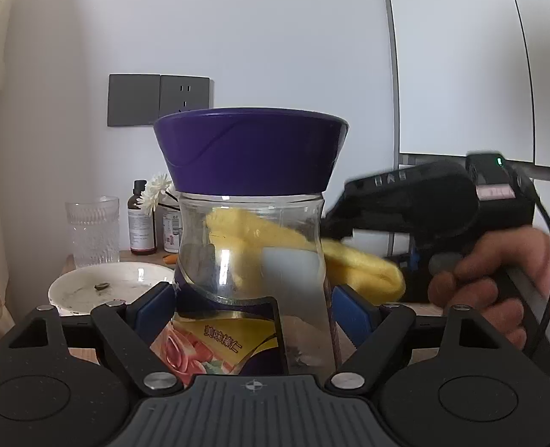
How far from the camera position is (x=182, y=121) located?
0.117 metres

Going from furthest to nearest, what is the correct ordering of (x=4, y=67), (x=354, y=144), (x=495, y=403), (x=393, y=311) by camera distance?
(x=354, y=144) > (x=4, y=67) > (x=393, y=311) > (x=495, y=403)

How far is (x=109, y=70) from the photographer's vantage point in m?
0.421

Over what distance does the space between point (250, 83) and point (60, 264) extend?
0.454 metres

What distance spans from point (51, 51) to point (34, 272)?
1.206ft

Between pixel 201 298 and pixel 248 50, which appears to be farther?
pixel 248 50

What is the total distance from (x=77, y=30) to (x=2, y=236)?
0.358m

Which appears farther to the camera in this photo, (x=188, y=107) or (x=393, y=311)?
(x=188, y=107)

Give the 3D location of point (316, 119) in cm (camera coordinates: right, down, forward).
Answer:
(1.6, -4.0, 11.8)

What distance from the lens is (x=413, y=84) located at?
0.615 meters

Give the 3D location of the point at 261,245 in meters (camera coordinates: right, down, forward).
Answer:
(-0.006, 0.009, 0.132)

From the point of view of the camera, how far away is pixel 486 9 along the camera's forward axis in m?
0.423

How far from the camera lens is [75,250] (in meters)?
0.361

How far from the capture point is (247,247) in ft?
0.431

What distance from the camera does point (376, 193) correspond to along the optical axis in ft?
0.624

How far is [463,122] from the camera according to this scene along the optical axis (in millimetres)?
532

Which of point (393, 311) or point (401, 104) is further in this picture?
point (401, 104)

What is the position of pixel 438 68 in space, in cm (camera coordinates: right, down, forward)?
(35.2, -32.4, 55.6)

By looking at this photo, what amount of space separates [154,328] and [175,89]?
464 mm

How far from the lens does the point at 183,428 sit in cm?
4.6

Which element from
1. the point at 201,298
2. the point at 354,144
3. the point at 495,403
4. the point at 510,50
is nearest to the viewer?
the point at 495,403

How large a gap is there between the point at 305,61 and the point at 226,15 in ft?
0.581

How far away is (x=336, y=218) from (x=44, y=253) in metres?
0.468
